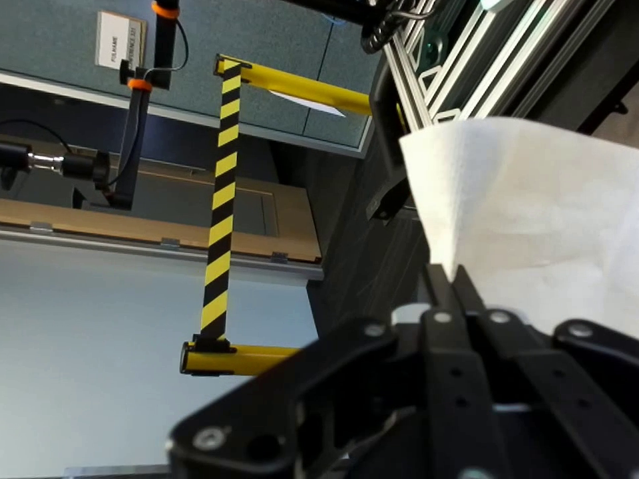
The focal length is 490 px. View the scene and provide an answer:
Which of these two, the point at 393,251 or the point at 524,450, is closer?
the point at 524,450

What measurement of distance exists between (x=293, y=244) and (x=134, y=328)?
1348 millimetres

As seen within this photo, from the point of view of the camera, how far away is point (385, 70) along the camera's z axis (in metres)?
0.663

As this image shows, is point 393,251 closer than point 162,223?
Yes

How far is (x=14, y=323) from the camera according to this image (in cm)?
270.8

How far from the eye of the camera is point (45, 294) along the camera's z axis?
9.543 feet

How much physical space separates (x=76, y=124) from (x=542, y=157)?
13.092 ft

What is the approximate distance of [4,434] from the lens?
2.243 metres

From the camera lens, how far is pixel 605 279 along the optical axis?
17.6 centimetres

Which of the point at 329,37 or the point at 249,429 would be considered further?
the point at 329,37

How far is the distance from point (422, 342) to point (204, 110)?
3.057 m

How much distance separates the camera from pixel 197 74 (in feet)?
9.271

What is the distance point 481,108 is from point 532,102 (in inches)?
1.67

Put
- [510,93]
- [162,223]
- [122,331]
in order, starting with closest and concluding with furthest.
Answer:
[510,93]
[122,331]
[162,223]

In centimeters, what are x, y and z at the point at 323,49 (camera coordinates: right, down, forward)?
(2.4, -108.4, 279.3)

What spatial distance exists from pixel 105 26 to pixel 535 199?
9.234ft

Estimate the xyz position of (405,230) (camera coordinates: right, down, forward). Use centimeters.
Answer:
(43.2, -4.5, 243.6)

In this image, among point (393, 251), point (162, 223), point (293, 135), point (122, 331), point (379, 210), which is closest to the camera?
point (379, 210)

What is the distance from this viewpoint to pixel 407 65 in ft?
1.908

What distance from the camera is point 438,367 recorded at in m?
0.097

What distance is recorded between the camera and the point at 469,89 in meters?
0.451

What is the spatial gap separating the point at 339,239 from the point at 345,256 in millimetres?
207

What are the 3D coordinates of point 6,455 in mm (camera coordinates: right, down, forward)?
(-1327, 922, 2176)
